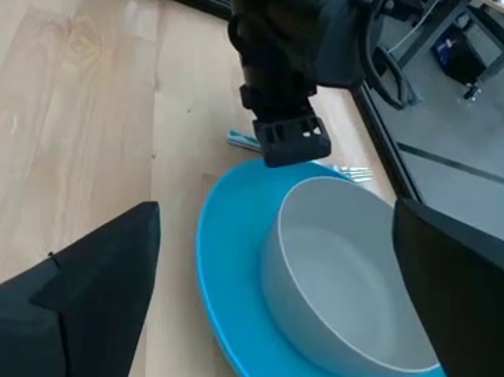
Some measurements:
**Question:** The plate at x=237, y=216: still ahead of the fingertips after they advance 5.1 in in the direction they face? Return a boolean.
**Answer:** true

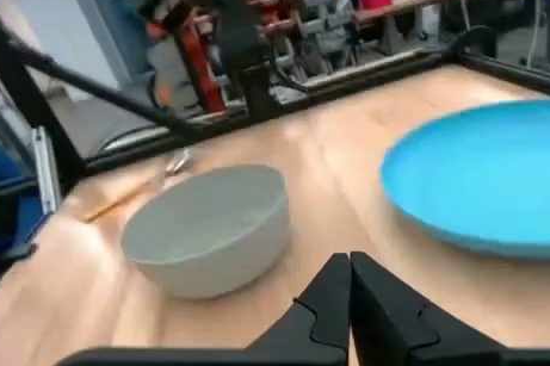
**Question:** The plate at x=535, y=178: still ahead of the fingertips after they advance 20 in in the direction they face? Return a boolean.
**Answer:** false

